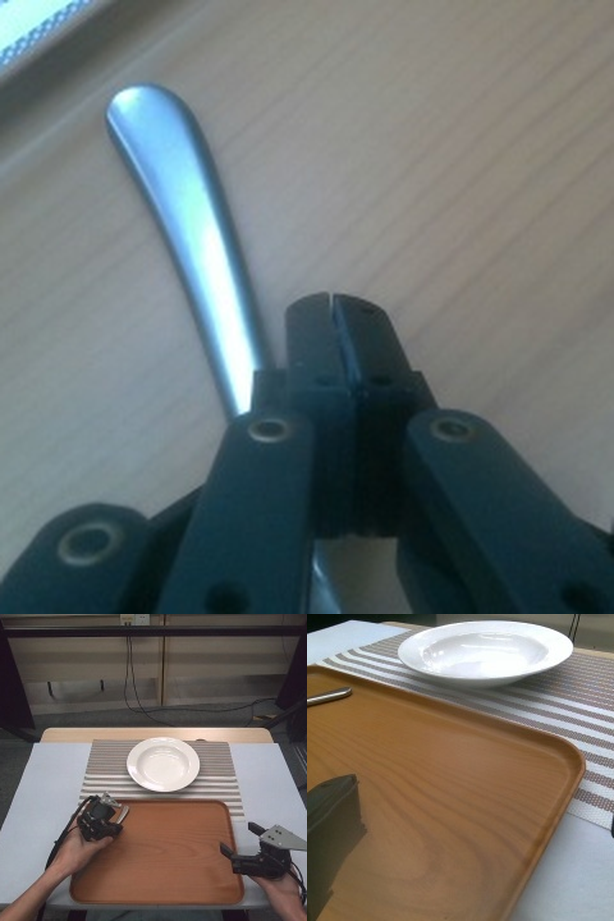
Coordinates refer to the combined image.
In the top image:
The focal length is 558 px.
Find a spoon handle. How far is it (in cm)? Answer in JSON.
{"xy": [187, 244], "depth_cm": 11.6}
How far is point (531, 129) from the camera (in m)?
0.13
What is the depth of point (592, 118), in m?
0.13
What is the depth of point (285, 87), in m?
0.13
